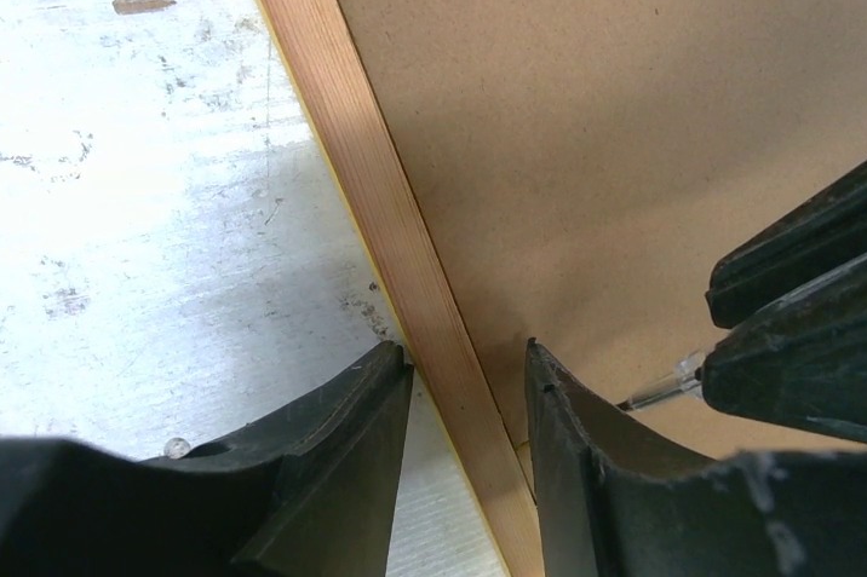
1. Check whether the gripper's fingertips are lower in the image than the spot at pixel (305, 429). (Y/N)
N
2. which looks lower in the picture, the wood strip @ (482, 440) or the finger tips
the wood strip @ (482, 440)
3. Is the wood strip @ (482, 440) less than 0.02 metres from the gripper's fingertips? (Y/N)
N
